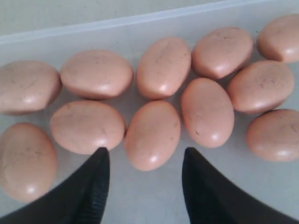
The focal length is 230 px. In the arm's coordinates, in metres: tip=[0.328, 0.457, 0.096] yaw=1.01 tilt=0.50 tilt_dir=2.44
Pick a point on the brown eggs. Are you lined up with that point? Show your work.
Brown eggs: pixel (152, 135)
Spot straight below the gripper: (142, 155)
Gap right in the image ≈ 0.008 m
Gap up in the image ≈ 0.014 m
Image right, in the arm's axes = (cos(yaw), sin(yaw)) = (cos(1.01), sin(1.01)) = (0.532, 0.847)
Image up, in the arm's axes = (-sin(yaw), cos(yaw)) = (-0.847, 0.532)
Move = gap right * image right + gap up * image up = 0.008 * (0.532, 0.847) + 0.014 * (-0.847, 0.532) = (-0.008, 0.014) m
New position = tip + move = (0.328, 0.457) + (-0.008, 0.014) = (0.320, 0.471) m
Distance to move = sqrt((-0.008)^2 + 0.014^2) = 0.016 m
Lined up (within 0.02 m)? 0.016 < 0.02, so yes
